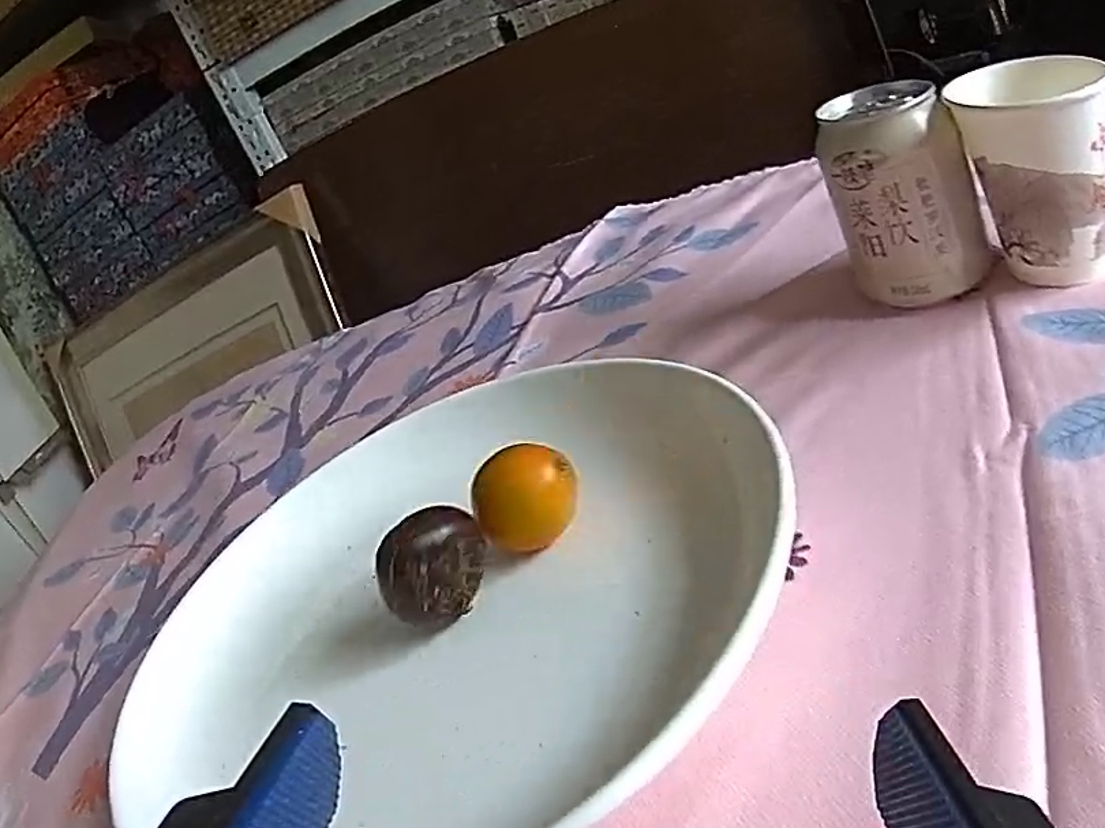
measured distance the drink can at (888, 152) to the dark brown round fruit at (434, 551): 0.230 metres
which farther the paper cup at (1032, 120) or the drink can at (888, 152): The drink can
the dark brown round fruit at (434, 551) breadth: 0.037 metres
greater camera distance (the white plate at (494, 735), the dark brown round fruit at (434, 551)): The dark brown round fruit
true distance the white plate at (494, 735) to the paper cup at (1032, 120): 0.280 metres
